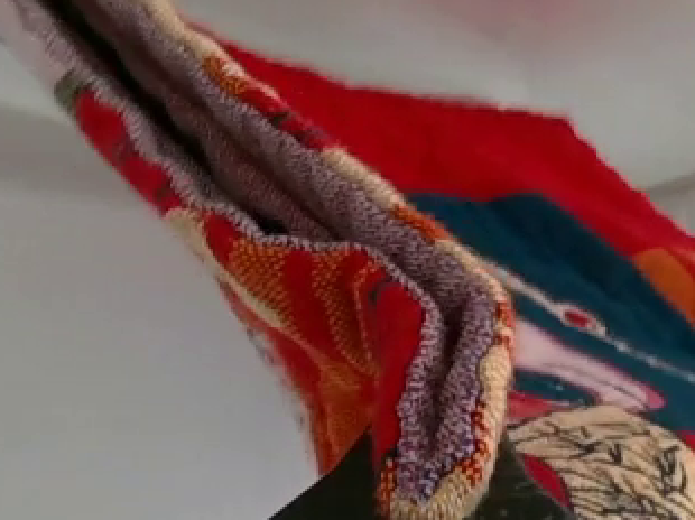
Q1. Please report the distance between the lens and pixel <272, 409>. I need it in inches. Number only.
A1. 23.9

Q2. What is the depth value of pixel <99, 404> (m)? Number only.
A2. 0.515

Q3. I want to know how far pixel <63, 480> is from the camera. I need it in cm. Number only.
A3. 48.5

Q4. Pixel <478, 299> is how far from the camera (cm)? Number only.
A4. 12.7

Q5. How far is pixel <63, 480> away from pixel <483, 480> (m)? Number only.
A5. 0.429

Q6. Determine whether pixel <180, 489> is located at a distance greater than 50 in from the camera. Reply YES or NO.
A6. NO

